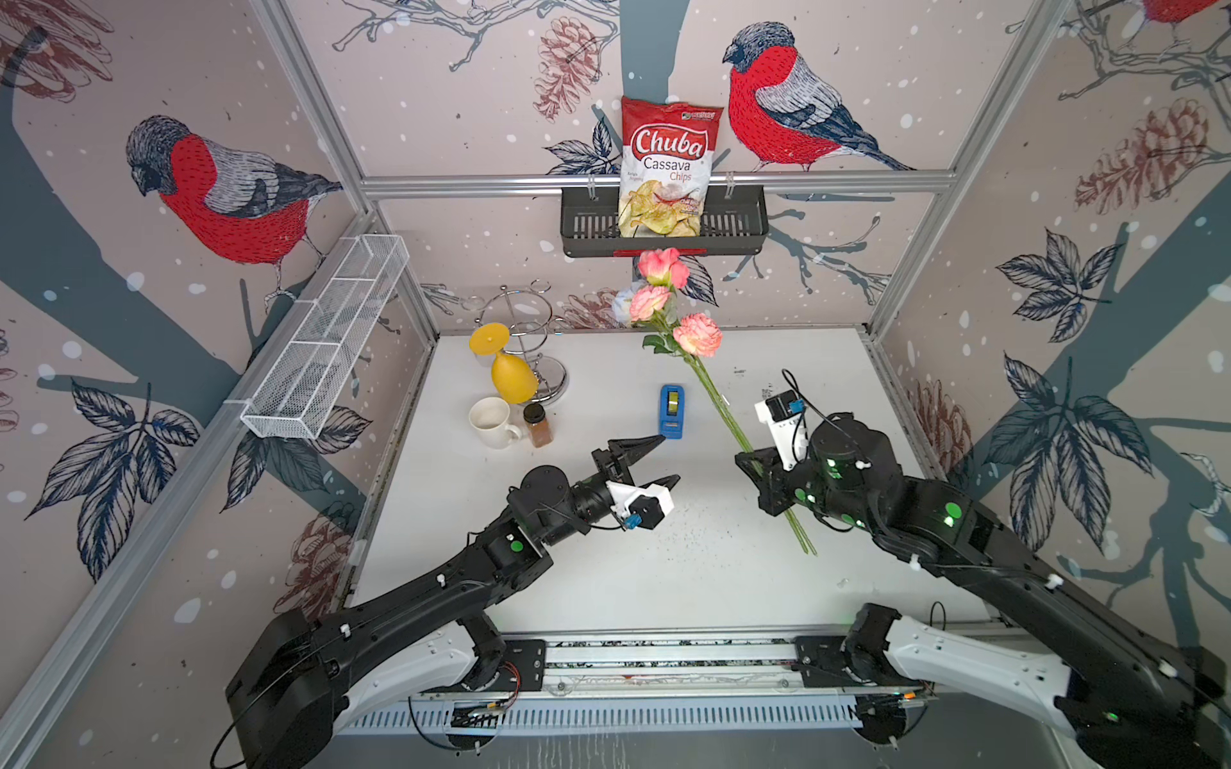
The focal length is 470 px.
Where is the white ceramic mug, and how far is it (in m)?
(490, 416), 0.991 m
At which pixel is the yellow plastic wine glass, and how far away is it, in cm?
(513, 379), 92.1 cm
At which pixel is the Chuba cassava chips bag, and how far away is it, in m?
(665, 176), 0.863 m
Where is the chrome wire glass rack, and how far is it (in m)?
(525, 309), 1.225 m
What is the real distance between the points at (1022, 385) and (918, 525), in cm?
53.8
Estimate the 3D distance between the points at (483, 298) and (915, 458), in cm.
98.3
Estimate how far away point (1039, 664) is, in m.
0.507
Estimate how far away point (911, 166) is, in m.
0.955
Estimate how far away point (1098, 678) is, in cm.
41.6
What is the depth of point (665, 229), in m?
0.881
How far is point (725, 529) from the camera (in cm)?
89.6
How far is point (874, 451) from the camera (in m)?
0.455
